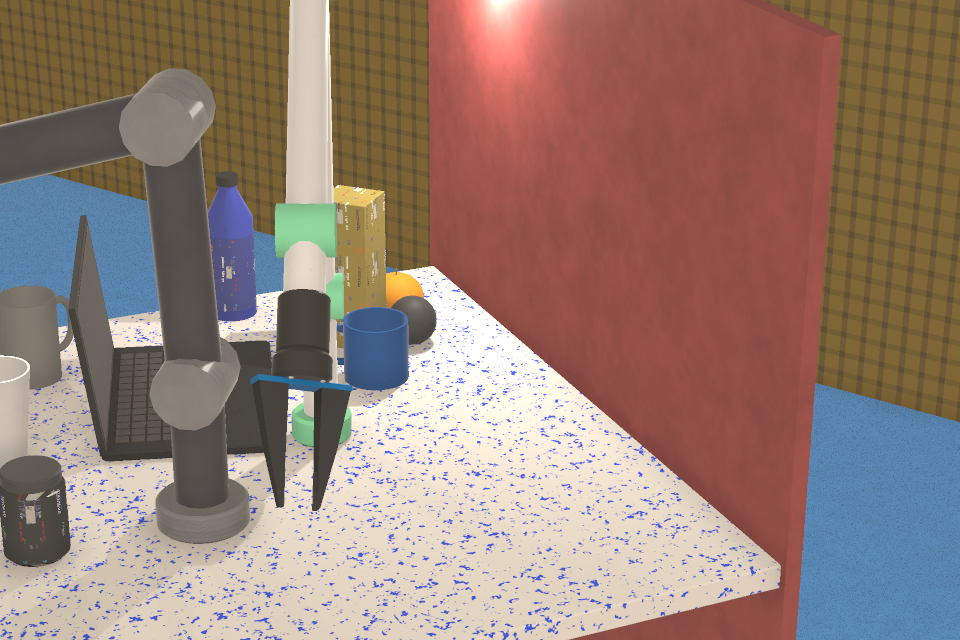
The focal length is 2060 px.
Q: Relative to the camera, is the jar at (x=34, y=511) nearer than the ball at (x=417, y=318)? Answer yes or no.
A: Yes
Q: How far is the surface at (x=252, y=421) located from the bottle at (x=232, y=251) (meters)? Tell me briefly.
A: Close to 0.36 metres.
Q: Not the pixel distance, the real one: how far is the jar at (x=34, y=511) from the ball at (x=417, y=318) (meters)? Answer in a sentence.
A: I'd say 0.70 metres.
Q: In this photo, does the mug at (x=375, y=348) lie less than 2 metres from the point the shot was taken from? Answer yes or no.
A: No
Q: What distance separates the surface at (x=329, y=443) from the mug at (x=375, y=348) (meters)? Tell me briefly.
A: Around 0.59 metres, point to point.
Q: Please tell me whether the surface at (x=205, y=403) or the surface at (x=125, y=386) is farther from the camera. Answer in a sentence.
A: That would be the surface at (x=125, y=386).
Q: The surface at (x=252, y=421) farther than the surface at (x=329, y=443) by (meters)? Tell me briefly.
A: Around 0.50 metres deeper.
Q: Guess how far the bottle at (x=232, y=251) is from the lens. (Unit: meters) Answer in a sentence.
A: I'd estimate 2.82 metres.
